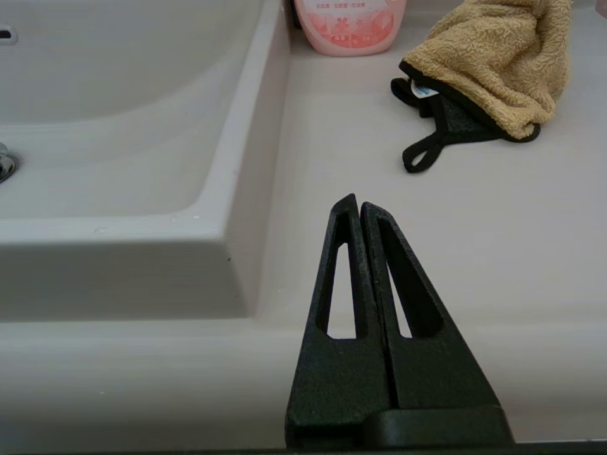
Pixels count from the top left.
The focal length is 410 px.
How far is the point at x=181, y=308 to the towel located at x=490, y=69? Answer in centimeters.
roughly 26.8cm
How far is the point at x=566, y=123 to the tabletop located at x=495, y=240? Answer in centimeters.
roughly 15.5cm
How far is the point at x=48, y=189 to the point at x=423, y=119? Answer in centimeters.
roughly 32.8cm
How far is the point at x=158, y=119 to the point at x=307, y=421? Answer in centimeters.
roughly 39.7cm
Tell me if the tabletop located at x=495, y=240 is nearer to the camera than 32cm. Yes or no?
Yes
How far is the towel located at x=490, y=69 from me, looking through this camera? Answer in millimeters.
It's about 292mm away.
